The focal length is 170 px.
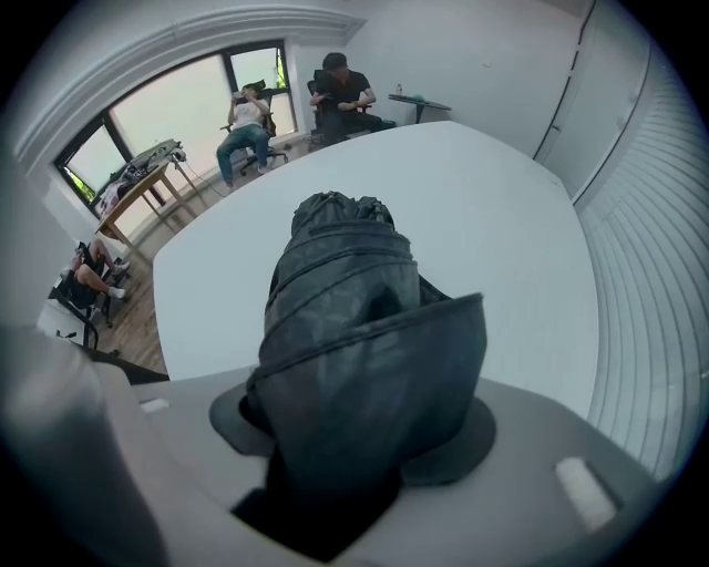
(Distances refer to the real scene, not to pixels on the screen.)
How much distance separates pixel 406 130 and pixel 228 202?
0.485m

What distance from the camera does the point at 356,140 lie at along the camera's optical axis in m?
0.318

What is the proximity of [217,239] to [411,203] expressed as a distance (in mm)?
294

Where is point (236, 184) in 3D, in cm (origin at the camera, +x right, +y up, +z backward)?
(-147.8, 120.0, -166.7)

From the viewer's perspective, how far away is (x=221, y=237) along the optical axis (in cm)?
20.7

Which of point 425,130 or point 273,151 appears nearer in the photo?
point 425,130

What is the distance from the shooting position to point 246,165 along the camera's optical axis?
1.744 metres

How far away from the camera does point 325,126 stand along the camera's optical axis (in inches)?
56.29

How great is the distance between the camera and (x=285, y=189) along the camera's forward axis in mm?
237

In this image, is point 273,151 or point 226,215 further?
point 273,151

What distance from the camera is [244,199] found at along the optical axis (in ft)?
0.766

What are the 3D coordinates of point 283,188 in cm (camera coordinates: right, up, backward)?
(-11.6, 14.8, -23.8)

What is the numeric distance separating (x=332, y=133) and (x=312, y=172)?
1896mm

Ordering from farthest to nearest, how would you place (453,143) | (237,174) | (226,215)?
1. (237,174)
2. (453,143)
3. (226,215)

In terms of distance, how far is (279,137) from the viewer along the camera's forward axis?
2325mm

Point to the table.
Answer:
(500, 244)

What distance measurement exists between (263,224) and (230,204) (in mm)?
100

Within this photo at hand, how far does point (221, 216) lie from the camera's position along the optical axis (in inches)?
8.79

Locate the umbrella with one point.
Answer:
(343, 322)
